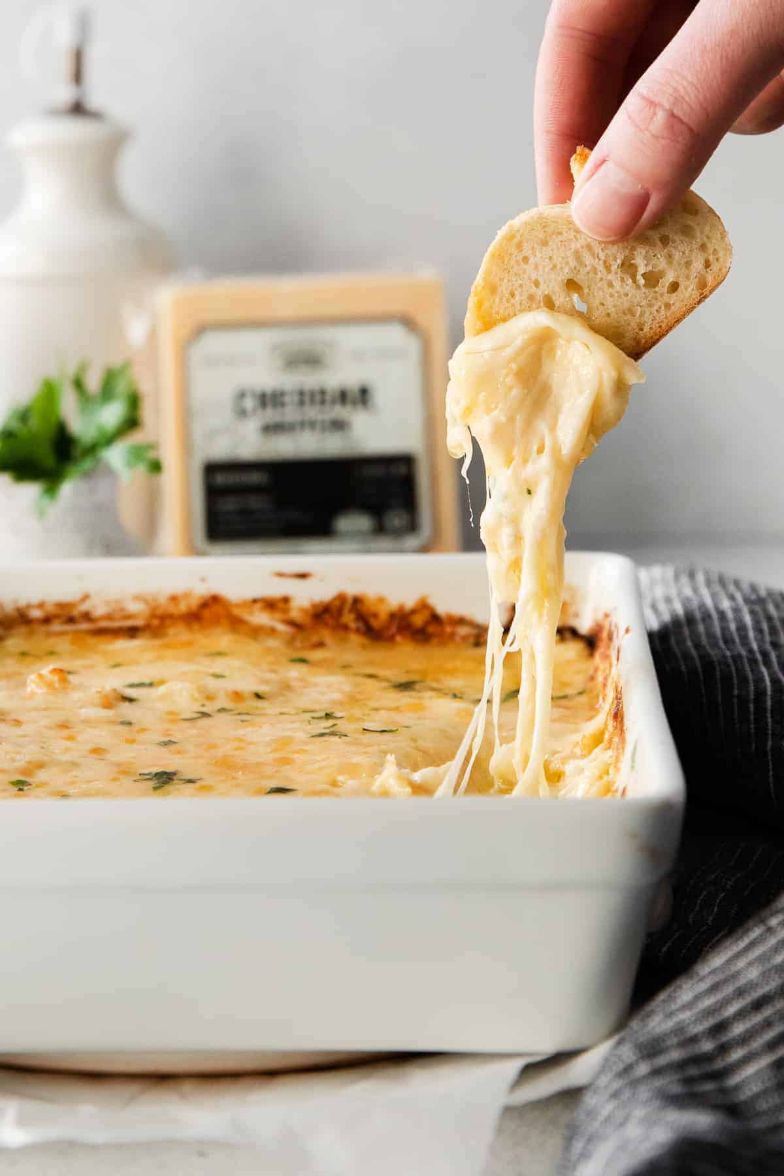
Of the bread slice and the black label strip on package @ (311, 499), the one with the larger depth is the black label strip on package.
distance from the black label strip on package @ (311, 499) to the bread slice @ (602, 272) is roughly 0.297 m
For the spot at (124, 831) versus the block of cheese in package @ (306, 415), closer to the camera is the spot at (124, 831).
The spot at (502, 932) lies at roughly 0.372 m from the camera.
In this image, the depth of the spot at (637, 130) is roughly 0.407 m.
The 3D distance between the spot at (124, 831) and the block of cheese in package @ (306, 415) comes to 0.367 m.
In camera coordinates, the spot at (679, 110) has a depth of 0.405 m.
